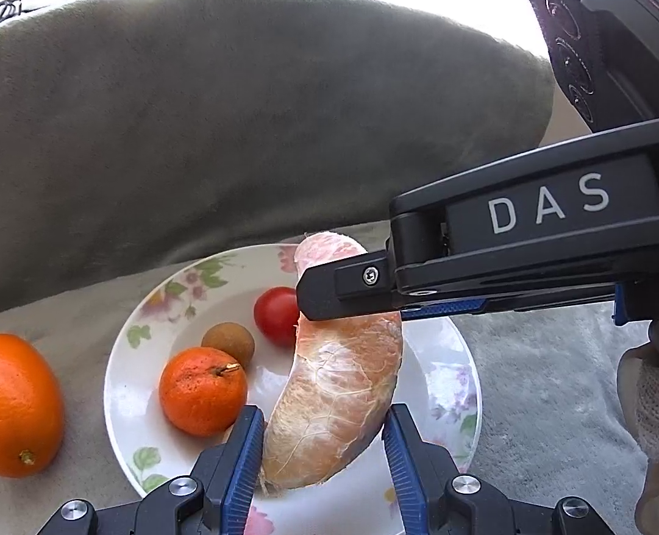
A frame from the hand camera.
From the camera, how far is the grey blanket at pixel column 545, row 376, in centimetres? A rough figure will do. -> 21
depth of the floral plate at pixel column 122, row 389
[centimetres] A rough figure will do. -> 14
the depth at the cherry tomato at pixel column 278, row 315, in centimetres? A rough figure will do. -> 19
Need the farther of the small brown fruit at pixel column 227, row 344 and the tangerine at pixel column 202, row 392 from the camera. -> small brown fruit
